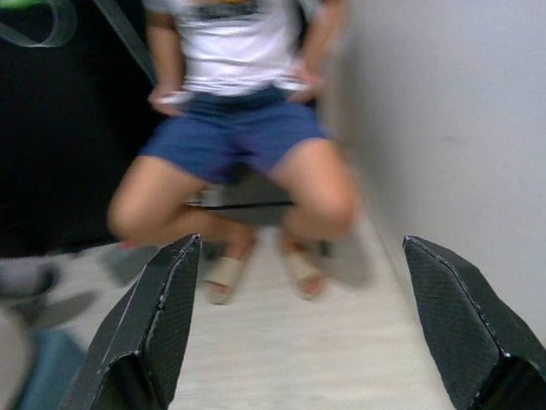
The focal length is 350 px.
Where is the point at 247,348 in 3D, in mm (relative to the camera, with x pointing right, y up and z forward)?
(-67, -385, 960)

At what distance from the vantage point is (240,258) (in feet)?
3.662

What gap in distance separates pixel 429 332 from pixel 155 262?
0.256 ft

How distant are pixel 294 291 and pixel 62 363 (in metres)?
0.623

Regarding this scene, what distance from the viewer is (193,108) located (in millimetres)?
903

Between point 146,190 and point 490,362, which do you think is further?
point 146,190

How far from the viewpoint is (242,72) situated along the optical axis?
0.886 meters

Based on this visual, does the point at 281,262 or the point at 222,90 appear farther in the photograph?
the point at 281,262

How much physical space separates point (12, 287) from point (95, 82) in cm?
57.5

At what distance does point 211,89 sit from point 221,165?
7.77 inches

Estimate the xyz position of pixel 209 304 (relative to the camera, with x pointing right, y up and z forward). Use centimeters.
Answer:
(-19.3, -30.3, 109.4)

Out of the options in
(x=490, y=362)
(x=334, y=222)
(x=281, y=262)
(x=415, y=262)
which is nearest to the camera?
(x=490, y=362)

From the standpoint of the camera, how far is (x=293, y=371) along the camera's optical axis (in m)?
0.897

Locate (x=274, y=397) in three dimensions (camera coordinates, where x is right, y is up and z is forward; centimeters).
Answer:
(0.5, -46.1, 85.9)

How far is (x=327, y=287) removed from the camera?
1.068 meters

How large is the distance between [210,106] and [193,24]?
0.198 m

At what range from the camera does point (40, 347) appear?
87.5 cm

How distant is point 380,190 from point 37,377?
0.986 metres

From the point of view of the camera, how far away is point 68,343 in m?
0.890

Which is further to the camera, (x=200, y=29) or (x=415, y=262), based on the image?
(x=200, y=29)

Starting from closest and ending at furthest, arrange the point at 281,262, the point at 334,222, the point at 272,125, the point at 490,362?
the point at 490,362 → the point at 334,222 → the point at 272,125 → the point at 281,262

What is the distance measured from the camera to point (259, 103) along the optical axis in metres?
0.883

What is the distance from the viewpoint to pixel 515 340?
7.0cm
